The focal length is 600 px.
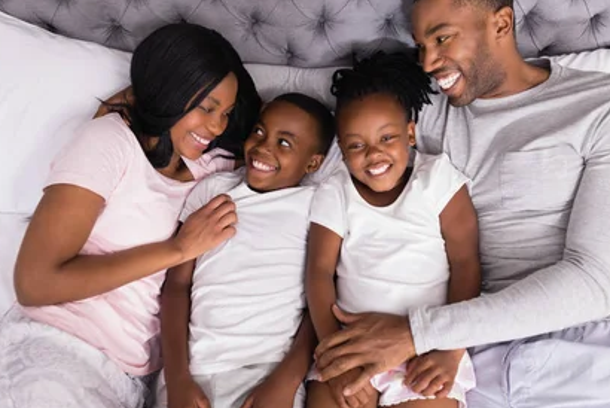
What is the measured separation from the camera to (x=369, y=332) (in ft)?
3.86

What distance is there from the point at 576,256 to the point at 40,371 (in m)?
1.05

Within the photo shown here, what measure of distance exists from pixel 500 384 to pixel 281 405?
45cm

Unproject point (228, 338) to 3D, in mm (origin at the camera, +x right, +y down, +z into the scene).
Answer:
(-156, 274, 1229)

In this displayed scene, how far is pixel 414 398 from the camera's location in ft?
3.77

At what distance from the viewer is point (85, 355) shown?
3.85 ft

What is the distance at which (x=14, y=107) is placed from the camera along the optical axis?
1450 millimetres

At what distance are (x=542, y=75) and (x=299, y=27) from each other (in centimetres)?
62

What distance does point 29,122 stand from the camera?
4.74ft

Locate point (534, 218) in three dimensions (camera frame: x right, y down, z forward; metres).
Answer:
(0.51, 0.03, 1.33)

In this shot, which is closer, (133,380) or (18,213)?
(133,380)

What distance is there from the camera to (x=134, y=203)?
4.18ft

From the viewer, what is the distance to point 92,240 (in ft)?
4.14

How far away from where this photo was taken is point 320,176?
144 centimetres

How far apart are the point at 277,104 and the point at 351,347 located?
58cm

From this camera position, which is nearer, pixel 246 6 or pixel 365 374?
pixel 365 374

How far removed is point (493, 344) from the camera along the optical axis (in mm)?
1287

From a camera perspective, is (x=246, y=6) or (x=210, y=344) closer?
(x=210, y=344)

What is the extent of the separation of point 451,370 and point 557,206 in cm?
44

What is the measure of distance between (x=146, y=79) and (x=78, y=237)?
1.23ft

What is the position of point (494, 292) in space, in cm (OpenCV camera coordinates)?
(40, 19, 127)
